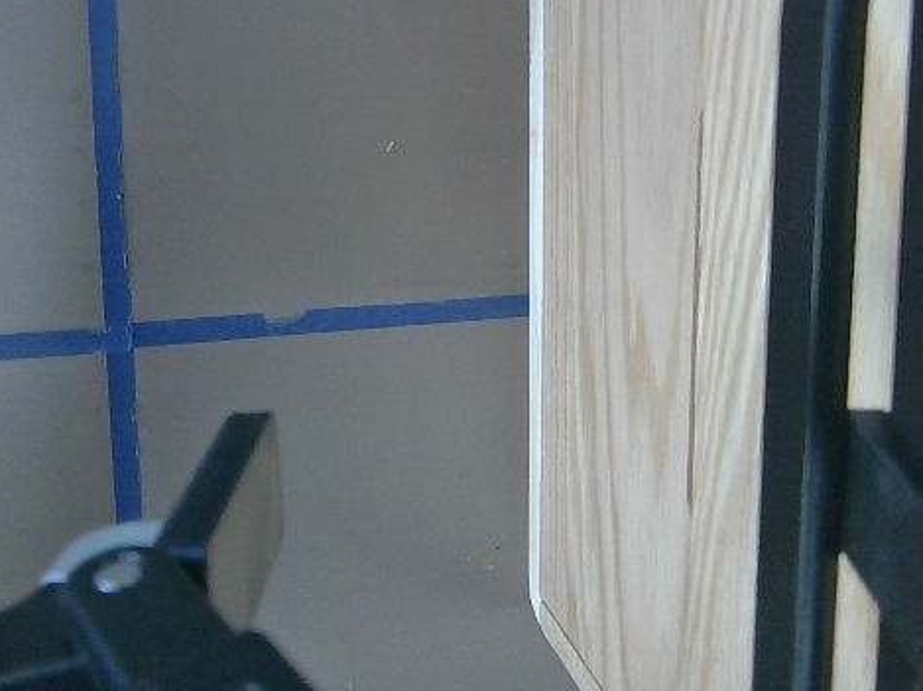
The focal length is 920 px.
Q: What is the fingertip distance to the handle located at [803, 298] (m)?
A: 0.049 meters.
